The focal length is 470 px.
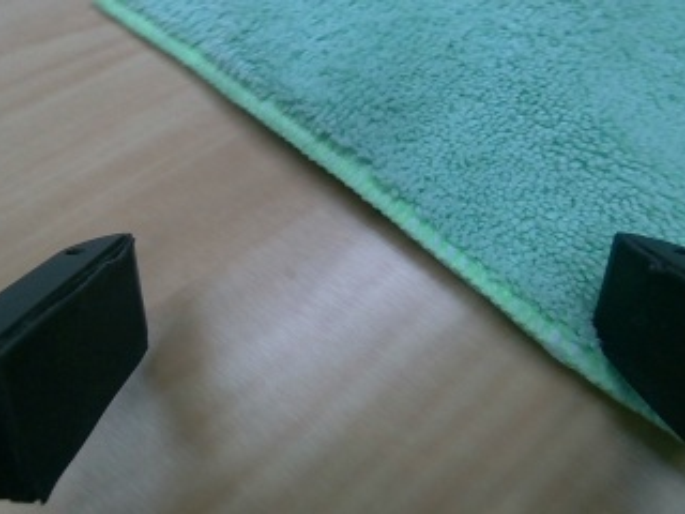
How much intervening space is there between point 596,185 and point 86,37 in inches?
5.69

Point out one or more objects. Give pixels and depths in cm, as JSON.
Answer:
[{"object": "cloth", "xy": [549, 118], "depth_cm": 11.9}]

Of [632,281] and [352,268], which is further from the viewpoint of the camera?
[352,268]

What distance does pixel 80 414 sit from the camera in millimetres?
68

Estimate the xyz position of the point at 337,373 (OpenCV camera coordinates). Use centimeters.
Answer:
(-0.1, 2.4, 9.7)

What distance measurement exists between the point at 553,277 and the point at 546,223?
12mm

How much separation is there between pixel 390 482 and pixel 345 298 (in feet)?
0.12

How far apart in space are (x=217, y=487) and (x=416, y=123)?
0.312 feet

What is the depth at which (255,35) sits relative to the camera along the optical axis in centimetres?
13.3

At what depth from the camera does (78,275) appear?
0.226ft

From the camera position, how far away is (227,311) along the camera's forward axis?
103 mm

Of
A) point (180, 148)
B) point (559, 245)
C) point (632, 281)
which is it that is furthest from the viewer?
point (180, 148)

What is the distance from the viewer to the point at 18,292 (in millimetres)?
64

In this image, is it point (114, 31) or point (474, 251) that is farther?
point (114, 31)

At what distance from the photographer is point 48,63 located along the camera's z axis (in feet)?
0.43

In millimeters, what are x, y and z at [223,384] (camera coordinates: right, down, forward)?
(-25, 27, 97)

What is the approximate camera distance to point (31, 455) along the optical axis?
0.06 meters

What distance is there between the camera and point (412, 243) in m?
0.11
